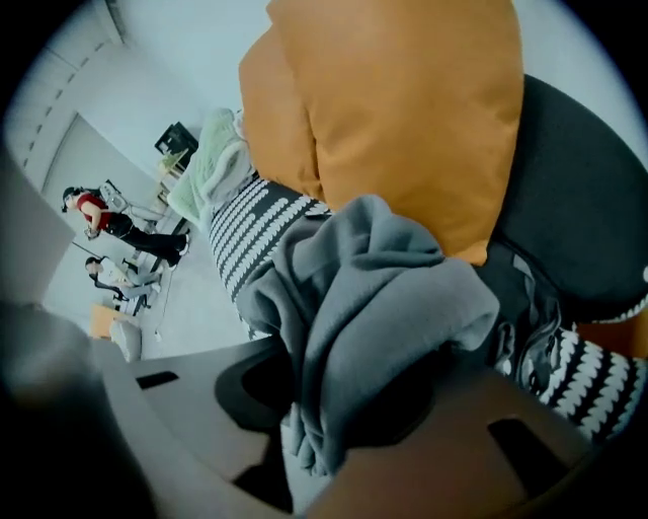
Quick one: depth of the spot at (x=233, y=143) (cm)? Approx. 45.6cm
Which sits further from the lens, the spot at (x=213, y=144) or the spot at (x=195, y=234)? The spot at (x=195, y=234)
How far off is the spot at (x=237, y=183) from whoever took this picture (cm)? Approx. 59.4cm
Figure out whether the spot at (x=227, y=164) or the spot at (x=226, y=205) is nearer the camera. The spot at (x=227, y=164)
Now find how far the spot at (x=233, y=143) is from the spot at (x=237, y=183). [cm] Approx. 18.1cm
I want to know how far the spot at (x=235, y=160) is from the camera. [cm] Approx. 50.7cm
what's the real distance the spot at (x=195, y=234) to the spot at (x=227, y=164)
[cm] Approx. 165.4cm
